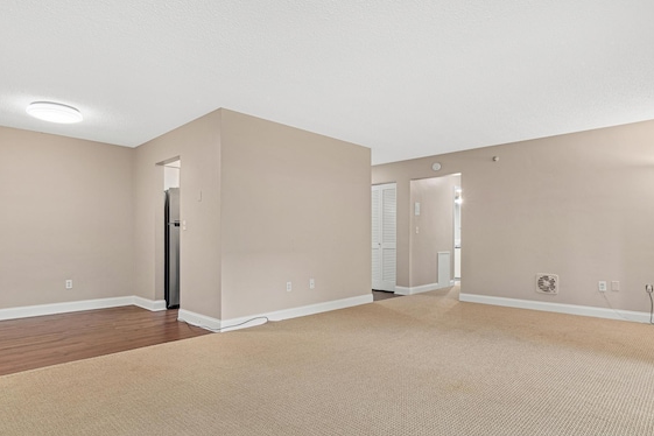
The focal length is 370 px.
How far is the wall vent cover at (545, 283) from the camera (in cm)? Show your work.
Endpoints: (535, 283), (559, 283)
Actual span: about 33.1 cm
Apparent span = 559 - 535 = 24 px
Distance from the camera = focal length * actual span / apparent span = 370 * 33.1 / 24 = 510.3 cm
